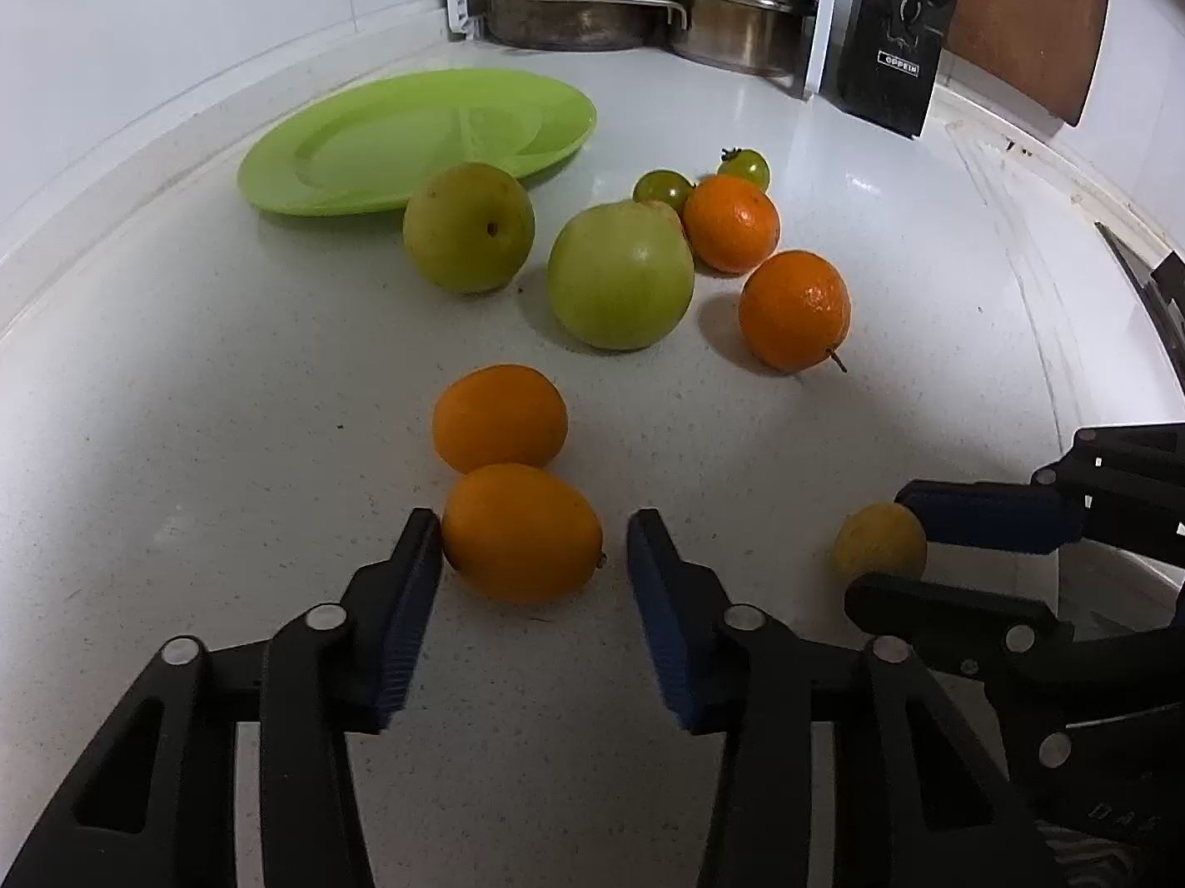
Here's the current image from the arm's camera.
**Question:** Which side of the image centre has room free of the rounder orange seen at 796,297, right or left? Format: JSON
**Answer:** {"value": "left"}

**Question:** If this photo were cropped to just its right half, would most of the black knife block seen at 888,61 survive the crop? Format: JSON
**Answer:** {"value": "yes"}

**Question:** Reading the objects left to right like words in a sentence, does the black knife block seen at 888,61 come after or before the smooth oval orange seen at 523,538? Format: JSON
**Answer:** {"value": "after"}

**Question:** Pulled directly away from the camera, would the rounder orange seen at 796,297 lead the way ahead of the black knife block seen at 888,61? Format: JSON
**Answer:** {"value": "no"}

**Question:** Is `depth(the rounder orange seen at 796,297) - depth(the black knife block seen at 888,61)` positive or negative? Format: JSON
**Answer:** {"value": "negative"}

